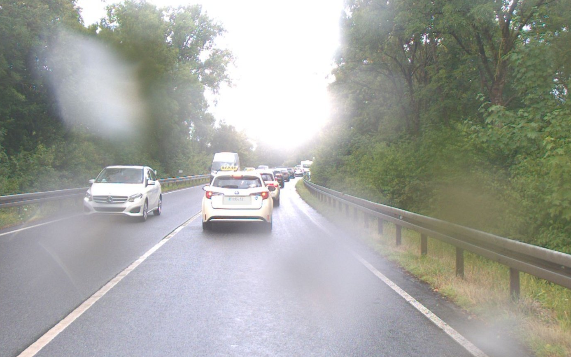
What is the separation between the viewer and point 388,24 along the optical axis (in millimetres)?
20021

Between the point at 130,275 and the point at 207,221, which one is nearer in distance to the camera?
the point at 130,275

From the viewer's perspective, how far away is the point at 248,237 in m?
15.2

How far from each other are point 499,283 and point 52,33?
877 inches

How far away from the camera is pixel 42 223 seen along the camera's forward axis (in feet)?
60.5

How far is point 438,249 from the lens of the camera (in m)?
13.2

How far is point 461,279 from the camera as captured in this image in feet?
29.9

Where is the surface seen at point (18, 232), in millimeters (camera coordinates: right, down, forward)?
(-6293, 1216, 15444)

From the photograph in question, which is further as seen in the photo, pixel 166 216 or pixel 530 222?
pixel 166 216

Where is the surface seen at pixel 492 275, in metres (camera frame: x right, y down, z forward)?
(2.97, 1.33, 9.72)

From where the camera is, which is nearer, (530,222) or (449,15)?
(530,222)

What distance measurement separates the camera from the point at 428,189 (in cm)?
2037

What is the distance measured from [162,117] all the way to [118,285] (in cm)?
4662

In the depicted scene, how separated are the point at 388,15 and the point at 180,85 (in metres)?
41.4

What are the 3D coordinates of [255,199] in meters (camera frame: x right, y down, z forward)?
(-0.72, 0.47, 15.71)

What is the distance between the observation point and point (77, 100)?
104ft

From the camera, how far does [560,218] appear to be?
1149cm

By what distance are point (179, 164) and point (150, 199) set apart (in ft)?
162

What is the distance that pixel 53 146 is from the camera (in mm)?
32104

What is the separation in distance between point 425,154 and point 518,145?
276 inches

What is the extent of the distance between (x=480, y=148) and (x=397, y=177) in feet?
12.1

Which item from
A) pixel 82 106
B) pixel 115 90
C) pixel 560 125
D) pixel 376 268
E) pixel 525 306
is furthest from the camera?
pixel 115 90

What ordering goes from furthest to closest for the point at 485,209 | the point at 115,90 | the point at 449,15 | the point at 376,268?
the point at 115,90 → the point at 449,15 → the point at 485,209 → the point at 376,268
